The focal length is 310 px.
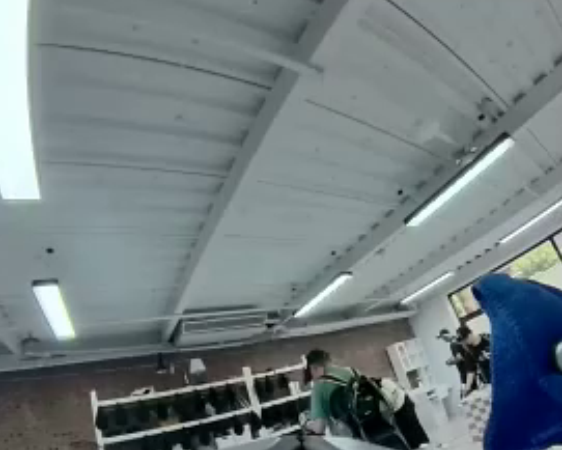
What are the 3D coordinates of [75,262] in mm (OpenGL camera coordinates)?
(-1878, -284, -2586)

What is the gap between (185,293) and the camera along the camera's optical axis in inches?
128.65

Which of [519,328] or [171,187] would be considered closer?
[519,328]

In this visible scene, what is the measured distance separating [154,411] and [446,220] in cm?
451.1

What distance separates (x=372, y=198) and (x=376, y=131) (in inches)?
35.76

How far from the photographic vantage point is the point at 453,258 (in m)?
4.661

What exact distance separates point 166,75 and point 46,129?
0.738 meters

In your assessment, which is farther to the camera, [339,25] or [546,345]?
[339,25]

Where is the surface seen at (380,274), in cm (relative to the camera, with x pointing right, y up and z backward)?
(167.5, -81.2, -503.8)

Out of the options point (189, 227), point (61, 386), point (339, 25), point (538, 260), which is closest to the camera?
point (339, 25)

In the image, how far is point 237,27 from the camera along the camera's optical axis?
1460mm

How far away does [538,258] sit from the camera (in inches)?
188.54

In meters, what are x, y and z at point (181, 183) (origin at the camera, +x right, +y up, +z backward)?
(-0.712, 0.308, -2.231)

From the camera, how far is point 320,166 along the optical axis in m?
2.501

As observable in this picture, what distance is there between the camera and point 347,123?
2.163 meters

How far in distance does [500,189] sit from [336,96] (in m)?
2.928

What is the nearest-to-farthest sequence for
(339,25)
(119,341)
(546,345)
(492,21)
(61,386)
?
(546,345)
(339,25)
(492,21)
(61,386)
(119,341)

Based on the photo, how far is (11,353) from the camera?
320.9 cm

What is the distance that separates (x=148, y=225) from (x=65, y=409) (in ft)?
9.771

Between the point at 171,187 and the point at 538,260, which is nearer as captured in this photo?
the point at 171,187

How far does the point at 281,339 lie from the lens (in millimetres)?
5231

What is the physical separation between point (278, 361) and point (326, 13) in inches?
190.94

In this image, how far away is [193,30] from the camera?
54.74 inches
